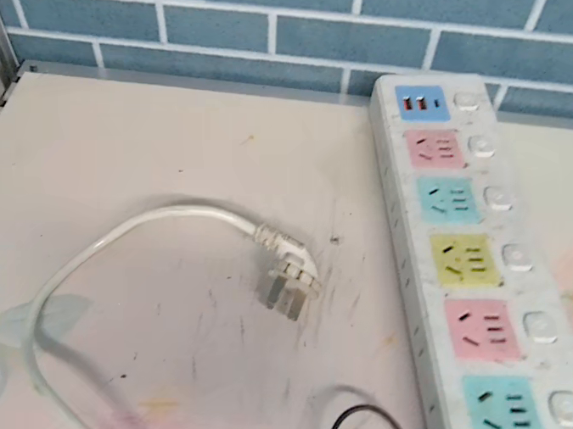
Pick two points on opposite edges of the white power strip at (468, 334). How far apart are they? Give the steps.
Real size ≈ 8.8 cm
Opposite edges: (414, 354), (561, 301)
Apparent size = √((561 − 414)² + (354 − 301)²) = 156 px
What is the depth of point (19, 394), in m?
0.328
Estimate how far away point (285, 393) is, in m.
0.325
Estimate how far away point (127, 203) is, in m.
0.405
